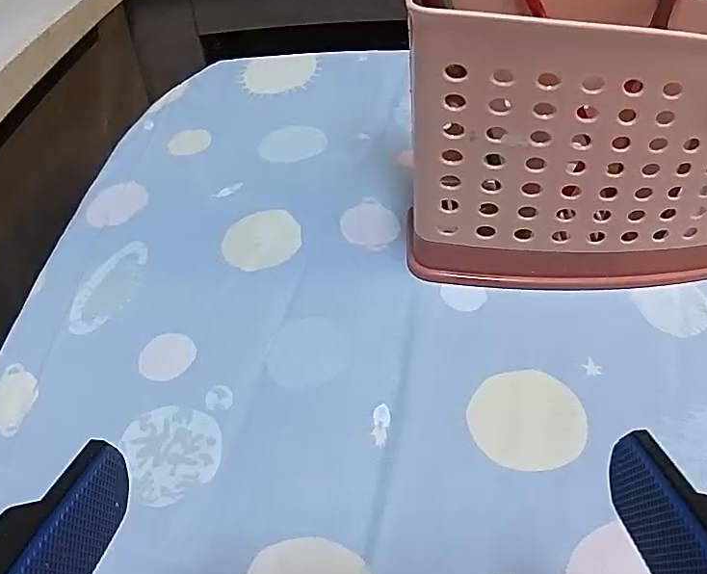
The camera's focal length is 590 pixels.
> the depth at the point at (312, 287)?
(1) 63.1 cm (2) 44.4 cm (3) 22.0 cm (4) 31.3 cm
(4) 31.3 cm
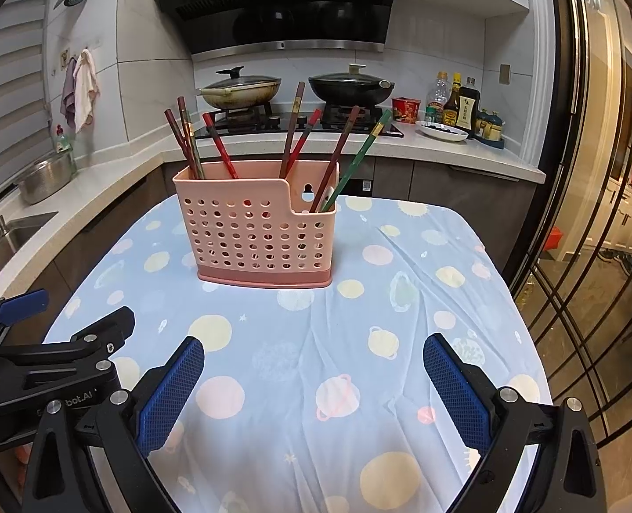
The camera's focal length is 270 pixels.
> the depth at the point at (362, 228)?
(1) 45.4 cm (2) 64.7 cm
(1) 45.4 cm
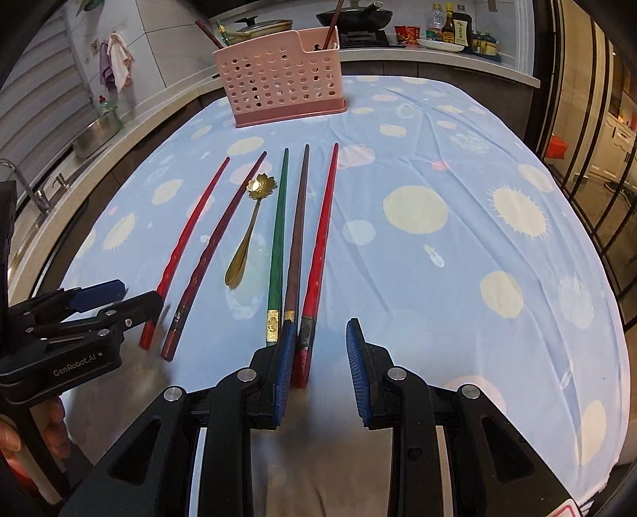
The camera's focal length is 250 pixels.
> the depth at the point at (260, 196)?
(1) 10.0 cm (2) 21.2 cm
(2) 21.2 cm
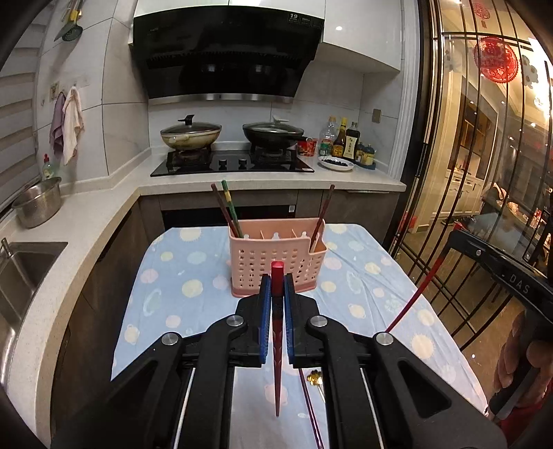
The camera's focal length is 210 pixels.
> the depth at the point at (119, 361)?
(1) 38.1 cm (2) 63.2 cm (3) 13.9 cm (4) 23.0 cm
(4) 23.0 cm
